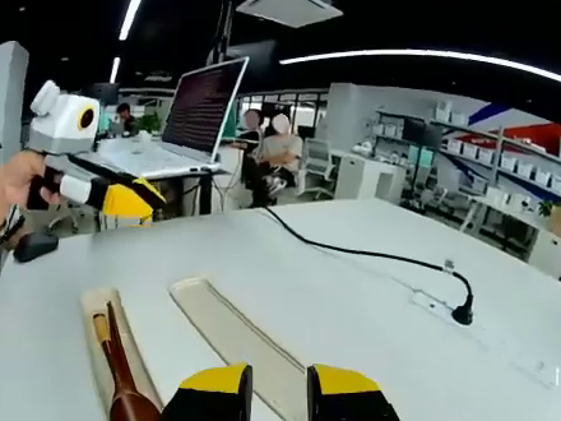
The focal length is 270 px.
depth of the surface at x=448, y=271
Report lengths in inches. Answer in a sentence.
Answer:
The surface at x=448, y=271 appears at a camera distance of 13 in.
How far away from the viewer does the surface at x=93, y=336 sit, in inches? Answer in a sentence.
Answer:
Along the camera's viewing axis, the surface at x=93, y=336 is 8 in out.
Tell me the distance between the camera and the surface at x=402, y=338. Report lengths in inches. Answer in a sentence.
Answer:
The surface at x=402, y=338 appears at a camera distance of 11 in.
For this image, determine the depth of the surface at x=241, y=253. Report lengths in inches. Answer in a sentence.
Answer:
The camera sees the surface at x=241, y=253 at a depth of 18 in.
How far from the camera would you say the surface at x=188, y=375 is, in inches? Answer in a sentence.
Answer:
Measured from the camera, the surface at x=188, y=375 is 8 in away.
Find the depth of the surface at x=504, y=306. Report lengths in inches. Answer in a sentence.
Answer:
The range from the camera to the surface at x=504, y=306 is 14 in.
